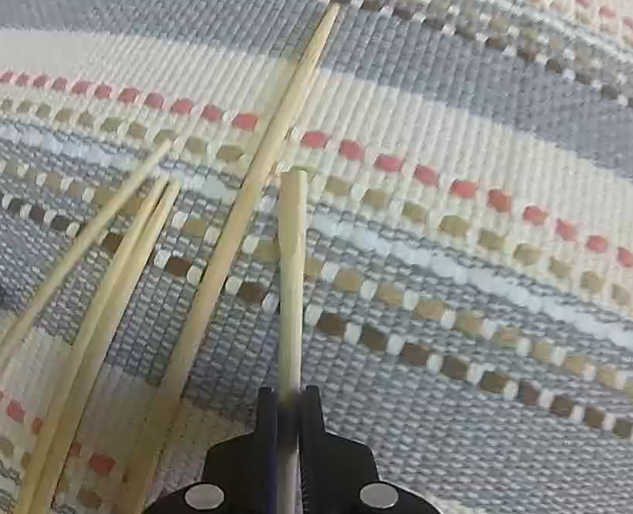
Quick one: depth of the spot at [66, 395], in centimeters?
=> 17.3 cm
What's the z-distance of the spot at [173, 463] from the camera, in centimeters?
=> 16.4 cm
So how far away from us is the spot at [478, 409] in this picture, in centimeters?
=> 16.5 cm
How far would I have to move to get from the spot at [118, 222] to the spot at [478, 409] in a straight line, in centimeters?
=> 16.8 cm
Say the depth of the spot at [118, 222]. I need it in centimeters.
=> 19.4 cm
The spot at [255, 384] — depth, in centimeters?
=> 17.2 cm
How far away from the viewer does the spot at [121, 411] sit, in centimeters?
=> 17.1 cm
